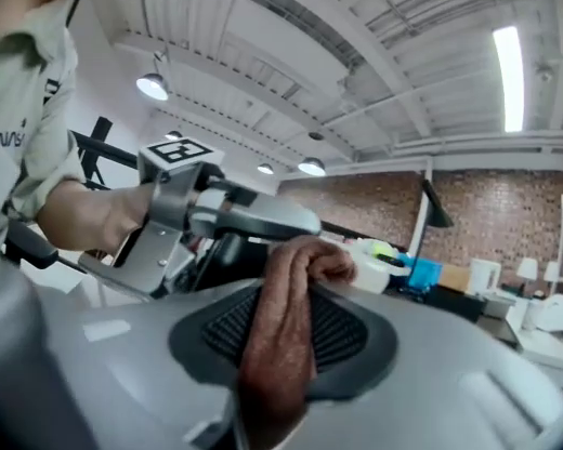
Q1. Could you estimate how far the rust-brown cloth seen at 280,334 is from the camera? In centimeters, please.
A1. 9.7

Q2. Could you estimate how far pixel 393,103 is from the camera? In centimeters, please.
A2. 158.3

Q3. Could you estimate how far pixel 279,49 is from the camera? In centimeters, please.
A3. 121.0

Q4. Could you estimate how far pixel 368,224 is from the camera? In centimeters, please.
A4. 287.0

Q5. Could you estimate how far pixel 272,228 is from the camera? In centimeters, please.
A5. 12.2

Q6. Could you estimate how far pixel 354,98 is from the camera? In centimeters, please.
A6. 173.7

